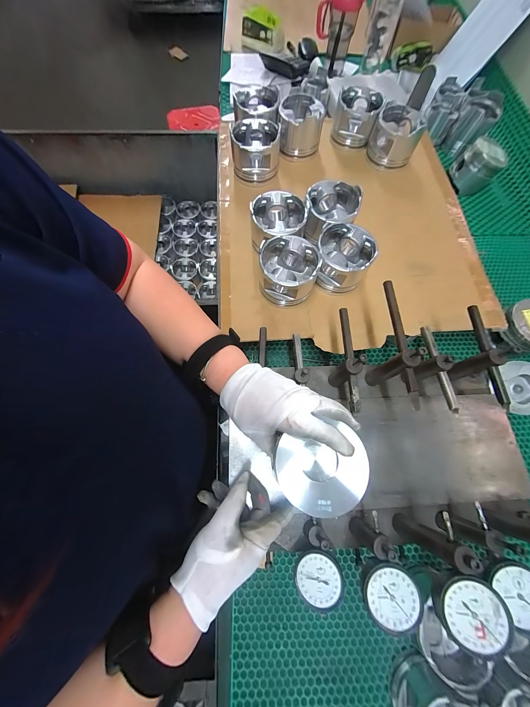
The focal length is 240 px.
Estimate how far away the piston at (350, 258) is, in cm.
44.4
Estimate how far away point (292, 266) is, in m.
0.395
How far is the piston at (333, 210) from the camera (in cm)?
47.7
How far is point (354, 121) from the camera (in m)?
0.551
